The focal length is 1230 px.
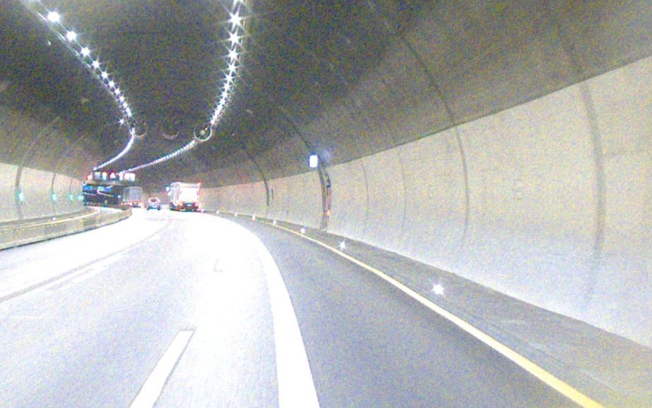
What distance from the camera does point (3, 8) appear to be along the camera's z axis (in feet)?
129

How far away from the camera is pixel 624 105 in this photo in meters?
14.7

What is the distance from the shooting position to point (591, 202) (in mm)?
16718

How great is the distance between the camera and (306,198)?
74070mm

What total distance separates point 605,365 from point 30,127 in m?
58.0

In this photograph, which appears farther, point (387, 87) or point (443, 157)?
point (387, 87)

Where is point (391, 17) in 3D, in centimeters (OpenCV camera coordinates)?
(136, -369, 2551)

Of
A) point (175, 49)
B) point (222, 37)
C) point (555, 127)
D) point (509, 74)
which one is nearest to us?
point (555, 127)

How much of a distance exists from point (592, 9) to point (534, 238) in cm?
605

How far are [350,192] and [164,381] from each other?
4153 centimetres

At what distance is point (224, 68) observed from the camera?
5953cm

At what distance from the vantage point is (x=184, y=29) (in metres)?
49.4

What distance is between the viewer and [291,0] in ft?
109

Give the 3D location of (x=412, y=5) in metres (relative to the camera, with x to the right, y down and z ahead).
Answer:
(1.64, -3.57, 23.29)

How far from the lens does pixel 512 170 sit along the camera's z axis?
21542 millimetres

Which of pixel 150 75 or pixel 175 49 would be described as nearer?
pixel 175 49

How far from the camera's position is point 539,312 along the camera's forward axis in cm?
1666

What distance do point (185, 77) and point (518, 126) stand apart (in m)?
50.8

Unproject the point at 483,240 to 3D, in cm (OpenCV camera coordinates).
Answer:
(307, 68, 2414)

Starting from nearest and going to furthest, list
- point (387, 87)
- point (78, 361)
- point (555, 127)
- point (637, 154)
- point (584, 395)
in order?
point (584, 395) → point (78, 361) → point (637, 154) → point (555, 127) → point (387, 87)

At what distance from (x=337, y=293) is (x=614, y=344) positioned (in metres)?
7.89

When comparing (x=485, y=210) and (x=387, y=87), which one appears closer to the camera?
(x=485, y=210)

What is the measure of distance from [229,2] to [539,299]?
901 inches
